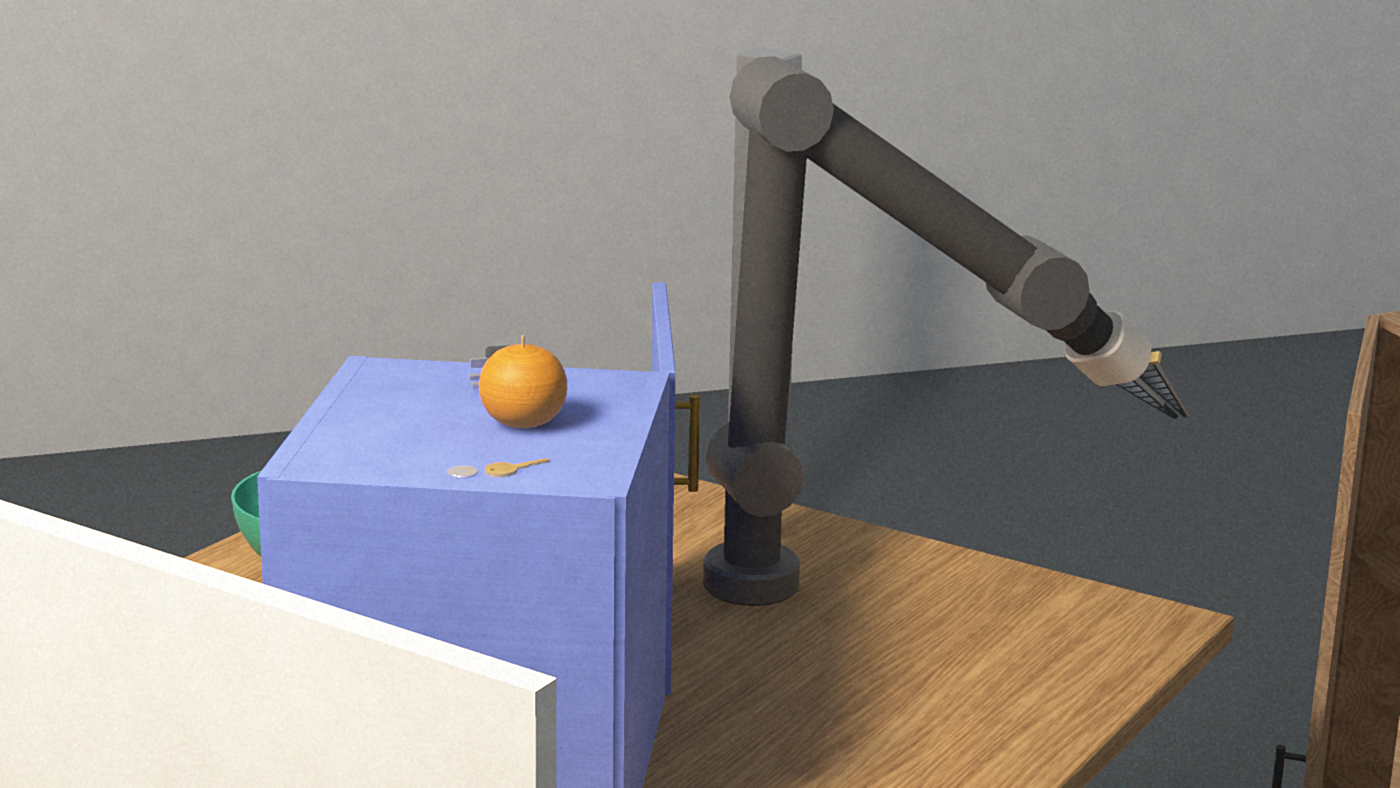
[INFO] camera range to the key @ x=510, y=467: 1.9 meters
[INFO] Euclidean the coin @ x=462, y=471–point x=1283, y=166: 4.2 meters
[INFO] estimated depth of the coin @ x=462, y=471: 1.9 meters
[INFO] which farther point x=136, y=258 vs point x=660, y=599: point x=136, y=258
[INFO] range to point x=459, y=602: 1.9 meters
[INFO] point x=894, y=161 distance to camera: 2.3 meters
